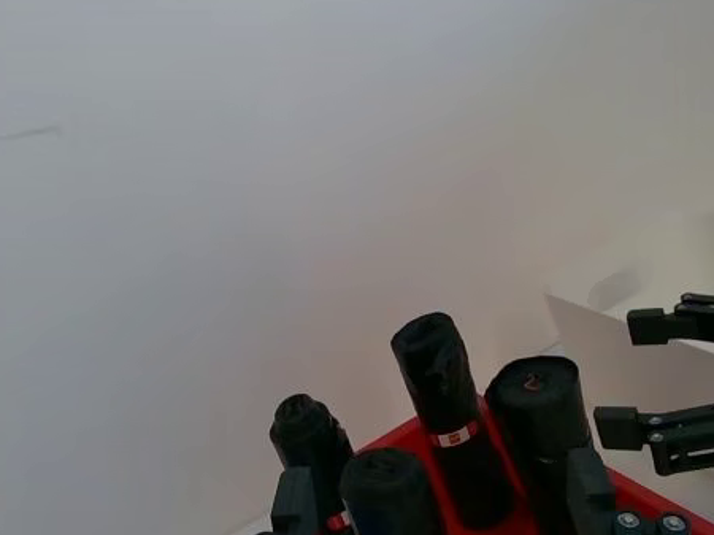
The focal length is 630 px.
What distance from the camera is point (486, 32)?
1.823ft

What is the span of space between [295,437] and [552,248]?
1.239ft

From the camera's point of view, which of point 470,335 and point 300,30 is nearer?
point 300,30

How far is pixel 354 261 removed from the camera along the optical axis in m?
0.544

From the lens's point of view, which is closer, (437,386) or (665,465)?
(665,465)

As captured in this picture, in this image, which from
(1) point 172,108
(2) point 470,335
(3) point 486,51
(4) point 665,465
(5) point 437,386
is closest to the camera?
(4) point 665,465

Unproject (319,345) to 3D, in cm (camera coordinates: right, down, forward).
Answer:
(-3.1, 6.7, 54.4)

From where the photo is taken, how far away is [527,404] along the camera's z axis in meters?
0.299

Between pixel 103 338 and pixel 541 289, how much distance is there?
40.8cm

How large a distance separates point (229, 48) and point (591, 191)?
385 millimetres

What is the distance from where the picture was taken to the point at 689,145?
26.94 inches

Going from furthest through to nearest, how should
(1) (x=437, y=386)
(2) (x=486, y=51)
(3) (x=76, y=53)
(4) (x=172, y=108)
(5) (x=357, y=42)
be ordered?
(2) (x=486, y=51), (5) (x=357, y=42), (4) (x=172, y=108), (3) (x=76, y=53), (1) (x=437, y=386)

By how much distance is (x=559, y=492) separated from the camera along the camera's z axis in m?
0.306

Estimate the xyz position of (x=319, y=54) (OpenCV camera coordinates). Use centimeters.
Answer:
(-2.9, -16.8, 50.1)

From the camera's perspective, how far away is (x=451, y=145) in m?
0.561

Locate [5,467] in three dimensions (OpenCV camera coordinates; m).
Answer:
(-0.247, 0.141, 0.461)

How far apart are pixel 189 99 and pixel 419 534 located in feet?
1.127

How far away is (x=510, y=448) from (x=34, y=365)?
337mm

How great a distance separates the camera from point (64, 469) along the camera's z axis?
47.7 cm

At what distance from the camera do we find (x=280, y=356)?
531 millimetres

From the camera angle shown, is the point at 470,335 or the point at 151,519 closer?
the point at 151,519

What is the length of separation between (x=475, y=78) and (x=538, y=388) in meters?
0.343

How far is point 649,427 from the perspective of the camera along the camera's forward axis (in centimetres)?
24.3
